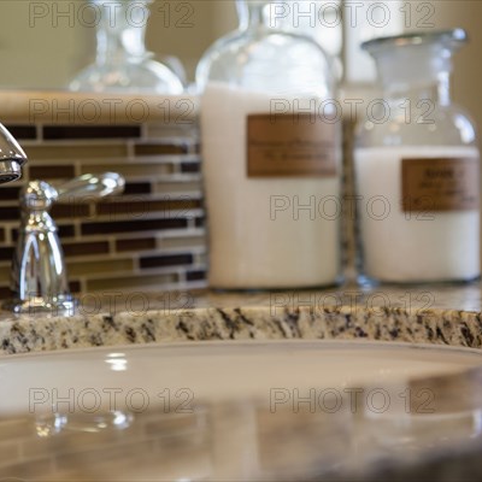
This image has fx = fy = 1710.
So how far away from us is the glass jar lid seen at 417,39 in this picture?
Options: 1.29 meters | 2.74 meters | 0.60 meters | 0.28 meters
1.29 meters
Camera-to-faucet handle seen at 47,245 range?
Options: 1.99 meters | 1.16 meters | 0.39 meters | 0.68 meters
1.16 meters
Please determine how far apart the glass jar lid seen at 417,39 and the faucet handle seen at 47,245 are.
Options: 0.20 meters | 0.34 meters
0.34 meters
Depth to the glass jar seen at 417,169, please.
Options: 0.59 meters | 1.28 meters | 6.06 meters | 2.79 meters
1.28 meters
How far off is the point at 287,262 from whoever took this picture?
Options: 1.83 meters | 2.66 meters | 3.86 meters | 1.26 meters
1.26 meters
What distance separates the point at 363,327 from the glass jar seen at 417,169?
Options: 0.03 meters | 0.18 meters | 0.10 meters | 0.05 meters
0.18 meters
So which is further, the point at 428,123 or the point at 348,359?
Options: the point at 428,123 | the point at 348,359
the point at 428,123
